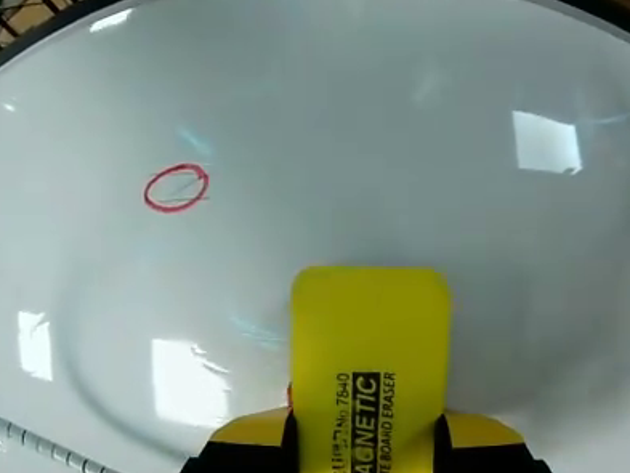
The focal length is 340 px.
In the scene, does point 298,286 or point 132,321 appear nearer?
point 298,286

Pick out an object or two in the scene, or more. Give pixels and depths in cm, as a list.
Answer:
- eraser (369, 340): 9.1 cm

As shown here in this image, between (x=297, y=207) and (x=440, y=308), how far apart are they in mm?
68

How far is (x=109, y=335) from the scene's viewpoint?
135mm

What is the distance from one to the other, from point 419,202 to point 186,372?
0.388ft

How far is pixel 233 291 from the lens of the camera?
0.429 ft

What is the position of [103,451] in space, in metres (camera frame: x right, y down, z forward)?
(-0.118, 0.107, 0.126)

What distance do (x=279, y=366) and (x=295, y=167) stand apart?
7.9 cm

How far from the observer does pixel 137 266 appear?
0.139 m

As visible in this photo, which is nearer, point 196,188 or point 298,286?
point 298,286

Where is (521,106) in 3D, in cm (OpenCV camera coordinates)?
(9.4, -6.5, 13.0)

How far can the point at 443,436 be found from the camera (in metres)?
0.077

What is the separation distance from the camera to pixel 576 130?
0.409 feet

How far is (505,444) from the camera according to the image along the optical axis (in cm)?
6.4

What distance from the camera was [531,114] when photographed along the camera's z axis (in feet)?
0.422

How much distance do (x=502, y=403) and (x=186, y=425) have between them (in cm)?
13.5

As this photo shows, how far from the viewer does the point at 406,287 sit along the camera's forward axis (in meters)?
0.094

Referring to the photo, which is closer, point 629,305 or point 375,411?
point 375,411
